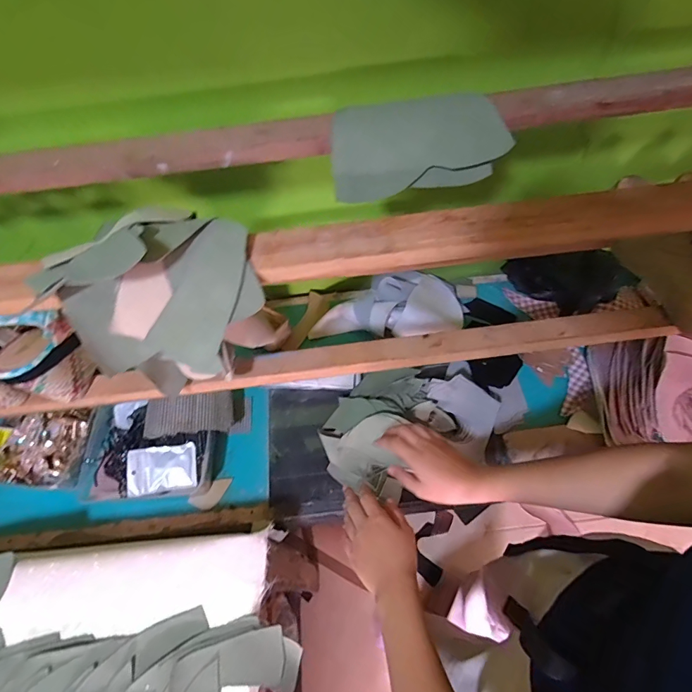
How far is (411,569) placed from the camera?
42.0 cm

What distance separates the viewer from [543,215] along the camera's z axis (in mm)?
333

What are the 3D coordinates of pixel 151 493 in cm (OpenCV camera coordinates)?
(-29.5, 22.5, 60.7)

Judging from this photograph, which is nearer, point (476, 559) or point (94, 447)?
point (94, 447)

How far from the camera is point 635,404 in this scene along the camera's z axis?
2.151ft

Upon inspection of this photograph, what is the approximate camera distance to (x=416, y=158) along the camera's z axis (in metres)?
0.40

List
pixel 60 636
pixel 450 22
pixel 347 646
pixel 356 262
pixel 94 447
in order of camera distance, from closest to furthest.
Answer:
pixel 356 262 < pixel 60 636 < pixel 450 22 < pixel 94 447 < pixel 347 646

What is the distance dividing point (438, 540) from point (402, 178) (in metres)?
1.24

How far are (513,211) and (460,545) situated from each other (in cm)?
123.1

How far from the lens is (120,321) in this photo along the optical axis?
0.31 meters

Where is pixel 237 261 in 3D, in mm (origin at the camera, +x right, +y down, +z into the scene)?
(-88, -69, 324)

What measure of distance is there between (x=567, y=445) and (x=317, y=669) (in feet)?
2.94

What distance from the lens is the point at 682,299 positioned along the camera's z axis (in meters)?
0.47

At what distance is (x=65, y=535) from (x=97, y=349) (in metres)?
0.53

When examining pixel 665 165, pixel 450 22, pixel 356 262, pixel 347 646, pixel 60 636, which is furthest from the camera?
pixel 347 646

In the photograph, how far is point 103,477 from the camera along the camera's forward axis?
63.2 centimetres

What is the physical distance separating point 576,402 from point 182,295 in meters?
0.69

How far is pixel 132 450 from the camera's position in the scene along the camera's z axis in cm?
62.4

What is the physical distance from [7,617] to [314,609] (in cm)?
81.8

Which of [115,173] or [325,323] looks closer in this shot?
[115,173]

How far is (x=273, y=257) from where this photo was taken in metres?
0.33

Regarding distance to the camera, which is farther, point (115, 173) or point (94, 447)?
point (94, 447)

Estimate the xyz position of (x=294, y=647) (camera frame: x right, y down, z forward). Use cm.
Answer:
(-6.0, 35.2, 46.5)
